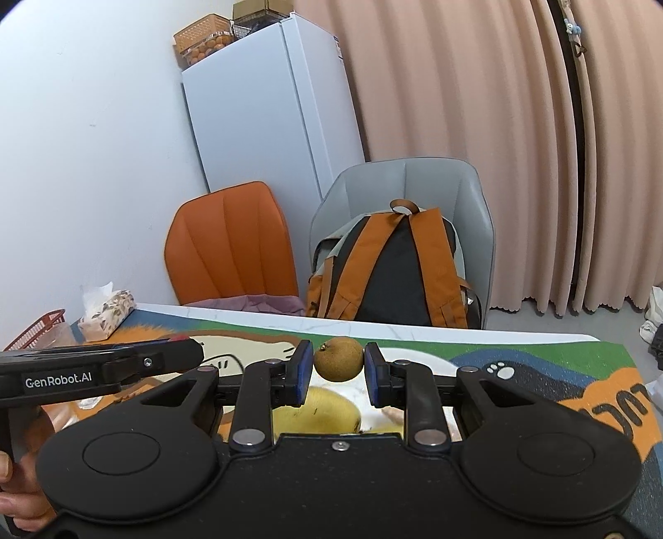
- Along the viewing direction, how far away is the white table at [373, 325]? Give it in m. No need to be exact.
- roughly 0.42 m
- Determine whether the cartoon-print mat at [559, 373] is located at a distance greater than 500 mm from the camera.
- no
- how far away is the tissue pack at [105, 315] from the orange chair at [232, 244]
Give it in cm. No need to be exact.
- roughly 58 cm
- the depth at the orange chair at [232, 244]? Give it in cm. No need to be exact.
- roughly 105 cm
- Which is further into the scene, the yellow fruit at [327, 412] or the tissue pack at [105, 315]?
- the tissue pack
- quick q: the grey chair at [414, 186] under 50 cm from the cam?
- no
